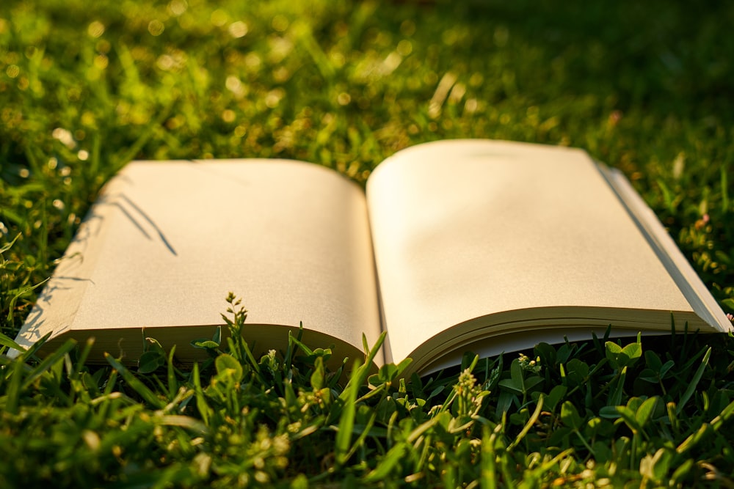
> What depth does the camera see the book page near column 218, row 254 at? Reply in plain English.
The z-distance from the camera to the book page near column 218, row 254 is 17.1 in.
